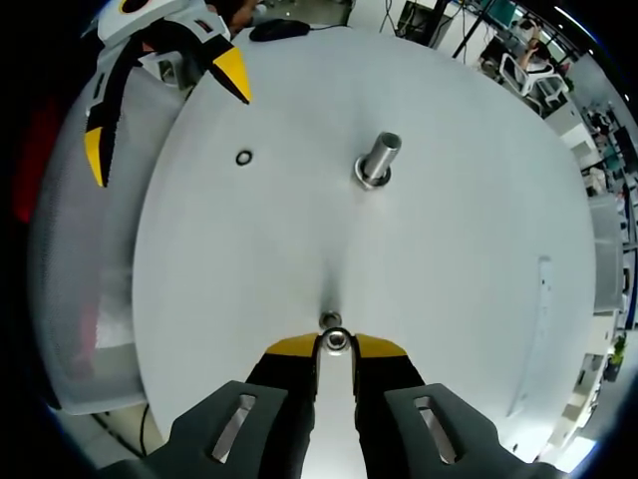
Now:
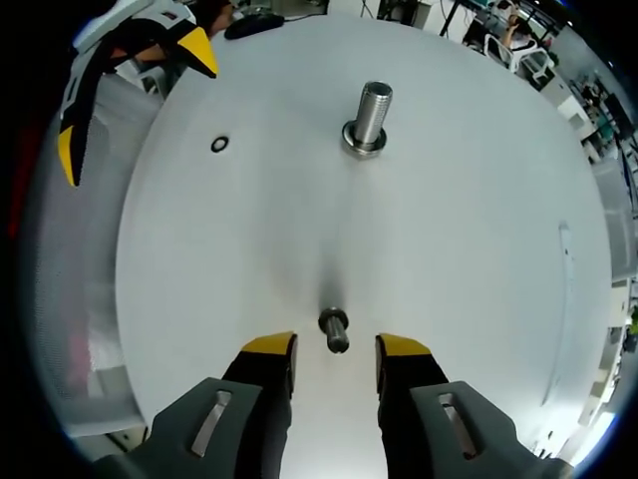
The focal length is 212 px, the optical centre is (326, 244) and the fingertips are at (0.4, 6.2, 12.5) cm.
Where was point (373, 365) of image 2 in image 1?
[349, 366]
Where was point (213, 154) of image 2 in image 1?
[237, 167]
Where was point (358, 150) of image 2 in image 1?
[365, 184]
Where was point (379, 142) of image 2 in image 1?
[384, 178]
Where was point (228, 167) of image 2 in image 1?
[249, 181]
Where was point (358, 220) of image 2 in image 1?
[359, 242]
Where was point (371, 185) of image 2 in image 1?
[373, 213]
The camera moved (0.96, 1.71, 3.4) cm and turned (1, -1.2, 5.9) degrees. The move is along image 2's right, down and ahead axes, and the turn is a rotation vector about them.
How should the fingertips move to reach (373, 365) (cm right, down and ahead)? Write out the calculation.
Same point in image 1: (349, 366)
Lens distortion: too large to triangulate
Estimated depth ≈ 13.4 cm
Right of the camera ≈ 3.4 cm
Down from the camera ≈ 8.9 cm
Offset = (right, down, depth) - fingertips = (3.4, 8.9, 13.4) - (0.4, 6.2, 12.5) = (3.0, 2.7, 0.9) cm
Between the fingers? no
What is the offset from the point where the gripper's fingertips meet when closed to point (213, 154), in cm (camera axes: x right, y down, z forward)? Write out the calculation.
Same point in image 1: (237, 167)
Lens distortion: too large to triangulate
Estimated depth ≈ 16.4 cm
Right of the camera ≈ -10.4 cm
Down from the camera ≈ -8.3 cm
Offset = (right, down, depth) - fingertips = (-10.4, -8.3, 16.4) - (0.4, 6.2, 12.5) = (-10.8, -14.5, 3.9) cm
Between the fingers? no
